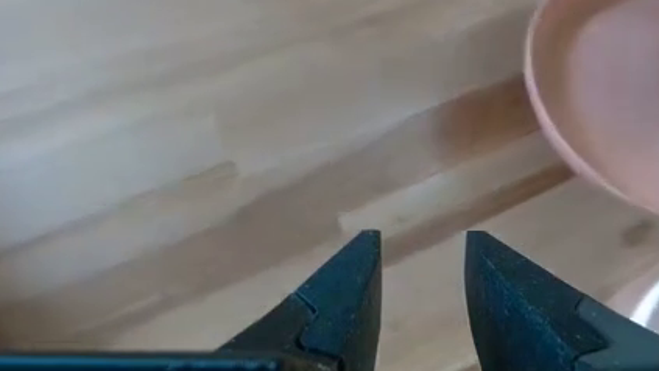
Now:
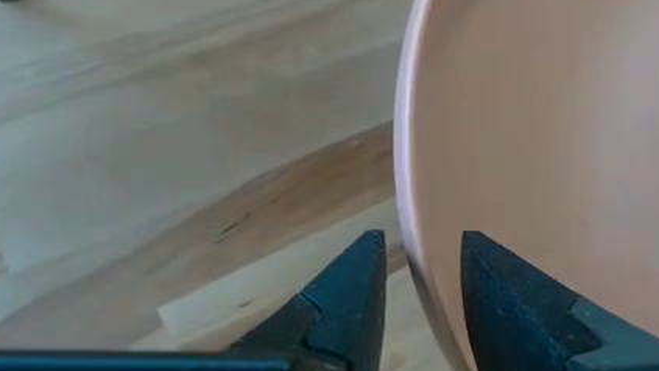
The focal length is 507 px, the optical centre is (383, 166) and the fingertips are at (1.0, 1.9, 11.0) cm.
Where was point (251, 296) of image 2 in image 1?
[406, 214]
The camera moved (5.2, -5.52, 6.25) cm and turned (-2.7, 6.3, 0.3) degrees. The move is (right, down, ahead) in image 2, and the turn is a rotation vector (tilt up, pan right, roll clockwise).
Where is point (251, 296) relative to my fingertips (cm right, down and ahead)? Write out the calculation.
Same point in image 1: (406, 214)
Lens distortion: small
Without the rotation = (406, 214) rotated by (2.7, -6.3, -0.3) degrees = (350, 190)
Shift in y = 190 - 296 = -106 px
Pixels from centre = 190 - 166 = 24 px
Depth = (focal length * move down - pixels from centre * move ahead) / shift = (507 * (-5.52) - 24 * 6.25) / (-106) = (-2798.64 - 150) / (-106) = -2948.64 / (-106) = 27.8 cm
Right of the camera = (x - centre x) * depth / focal length = (251 - 383) * 27.8 / 507 = -7.2 cm
Down from the camera = (y - centre y) * depth / focal length = (296 - 166) * 27.8 / 507 = 7.1 cm
From the fingertips = (right, down, depth) - fingertips = (-7.2, 7.1, 27.8) - (1.0, 1.9, 11.0) = (-8.2, 5.2, 16.8) cm
Would the fingertips close on that exact spot? no
